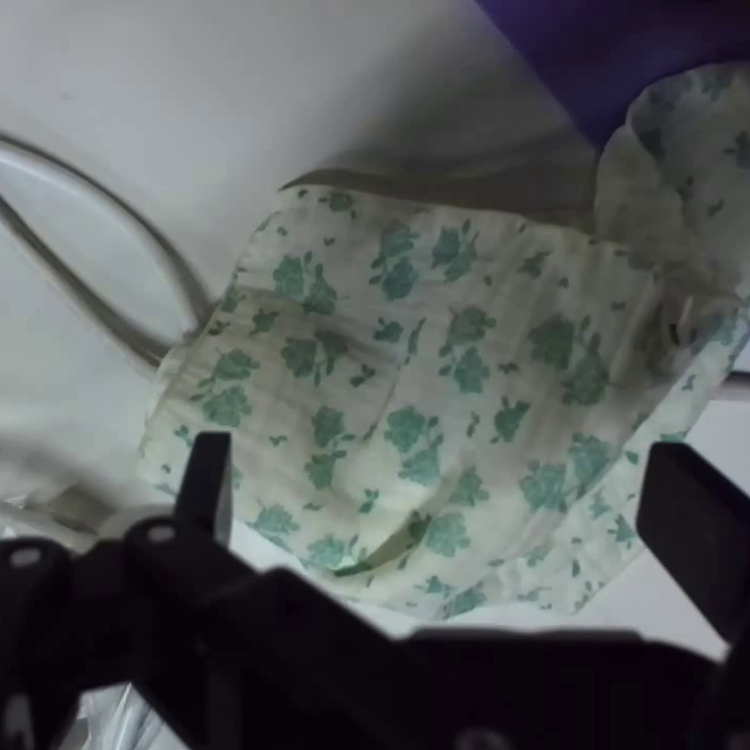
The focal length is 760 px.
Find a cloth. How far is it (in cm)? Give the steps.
Pixel: (448, 357)
Edge pixels: (298, 186), (704, 404)
Span in the image = √((704 - 298)² + (404 - 186)²) = 461 px
True span ≈ 15.2 cm
Depth = focal length · true span / span in the image = 760 · 15.2 / 461 = 25.1 cm
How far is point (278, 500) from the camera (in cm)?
24.8
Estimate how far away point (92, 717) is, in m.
0.305
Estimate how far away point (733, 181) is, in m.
0.234
